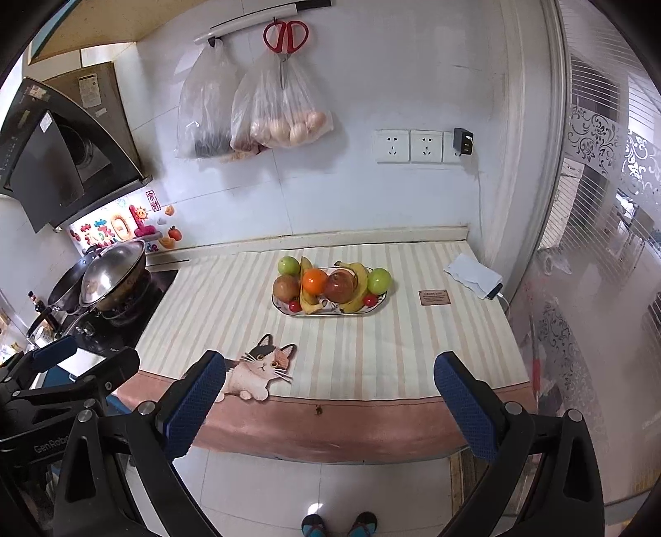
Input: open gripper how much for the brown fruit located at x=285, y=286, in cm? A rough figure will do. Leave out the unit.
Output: 6
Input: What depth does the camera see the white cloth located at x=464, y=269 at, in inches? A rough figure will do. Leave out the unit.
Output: 24
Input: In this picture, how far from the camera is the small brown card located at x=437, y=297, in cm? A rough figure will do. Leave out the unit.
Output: 59
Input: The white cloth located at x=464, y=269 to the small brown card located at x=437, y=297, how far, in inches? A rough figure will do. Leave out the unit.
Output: 5
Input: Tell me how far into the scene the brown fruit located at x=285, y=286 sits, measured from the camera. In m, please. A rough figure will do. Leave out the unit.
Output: 0.59
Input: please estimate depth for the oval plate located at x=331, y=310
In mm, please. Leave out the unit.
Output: 586
